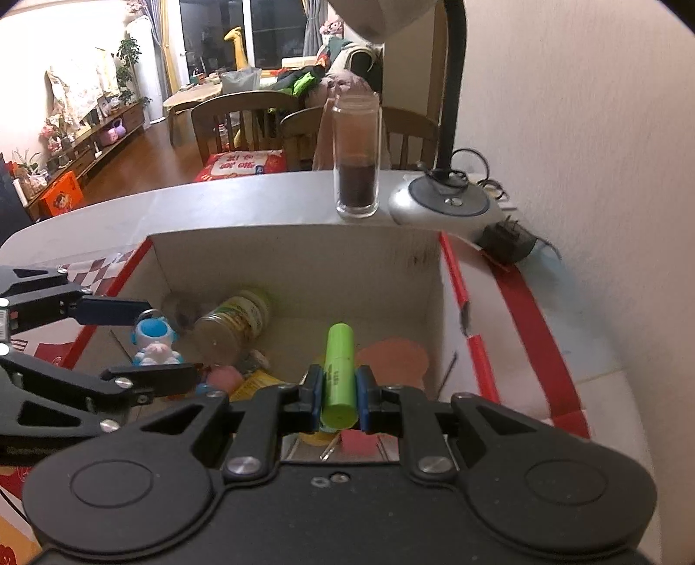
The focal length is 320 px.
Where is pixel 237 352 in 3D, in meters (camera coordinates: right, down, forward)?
(-0.084, 0.045, 0.251)

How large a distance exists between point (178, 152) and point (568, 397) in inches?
132.48

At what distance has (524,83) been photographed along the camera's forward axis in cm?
45.1

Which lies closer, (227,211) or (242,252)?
(242,252)

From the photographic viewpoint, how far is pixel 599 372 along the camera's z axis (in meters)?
0.273

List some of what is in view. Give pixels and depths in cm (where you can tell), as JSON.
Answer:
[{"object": "pink disc", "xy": [392, 359], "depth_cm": 26.8}, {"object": "toy", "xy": [154, 341], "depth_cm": 16.0}, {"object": "green tube", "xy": [339, 374], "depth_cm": 12.9}, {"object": "tall glass jar", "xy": [356, 170]}, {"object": "small jar", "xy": [235, 322], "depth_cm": 25.4}, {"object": "open cardboard box", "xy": [296, 261], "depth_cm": 29.2}]

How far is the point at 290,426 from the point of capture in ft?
0.304

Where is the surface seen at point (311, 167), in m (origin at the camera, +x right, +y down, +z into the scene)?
(-0.093, -0.397, 0.939)

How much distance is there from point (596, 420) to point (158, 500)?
36.1 cm

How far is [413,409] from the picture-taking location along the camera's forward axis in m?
0.084

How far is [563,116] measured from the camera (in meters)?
0.376

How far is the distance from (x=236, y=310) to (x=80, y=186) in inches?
133.01

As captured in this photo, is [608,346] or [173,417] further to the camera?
[608,346]

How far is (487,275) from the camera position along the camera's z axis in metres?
0.374

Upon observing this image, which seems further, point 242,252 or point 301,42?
point 301,42

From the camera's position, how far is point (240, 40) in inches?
126.94

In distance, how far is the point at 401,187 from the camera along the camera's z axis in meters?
0.479

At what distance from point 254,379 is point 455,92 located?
43.6 cm
